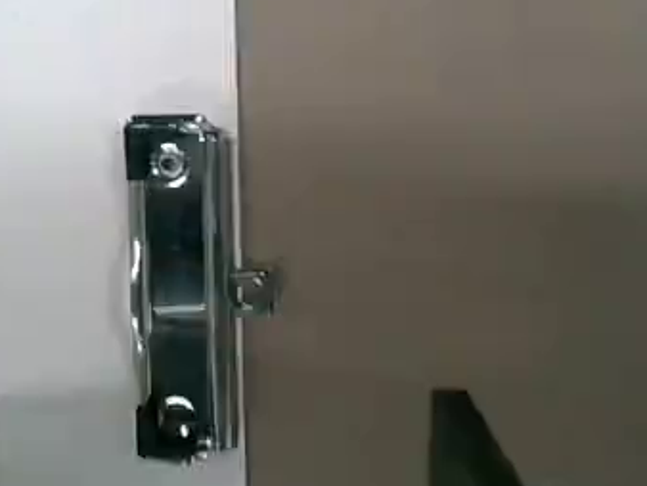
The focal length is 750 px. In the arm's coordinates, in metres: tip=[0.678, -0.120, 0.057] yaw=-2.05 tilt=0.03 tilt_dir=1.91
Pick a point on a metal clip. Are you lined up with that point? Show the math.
Metal clip: pixel (190, 284)
Going straight down, the gripper lands at: (232, 316)
Error right in the image ≈ -0.011 m
Error up in the image ≈ 0.011 m
Image right, in the arm's axes = (cos(yaw), sin(yaw)) = (cos(-2.05), sin(-2.05)) = (-0.461, -0.887)
Image up, in the arm's axes = (-sin(yaw), cos(yaw)) = (0.887, -0.461)
Move = error right × image right + error up × image up = -0.011 × (-0.461, -0.887) + 0.011 × (0.887, -0.461) = (0.015, 0.005) m
Goal = tip + move = (0.678, -0.120) + (0.015, 0.005) = (0.693, -0.115) m
Distance to move = √(0.015² + 0.005²) = 0.016 m
Lined up (within 0.02 m)? 0.016 < 0.02, so yes
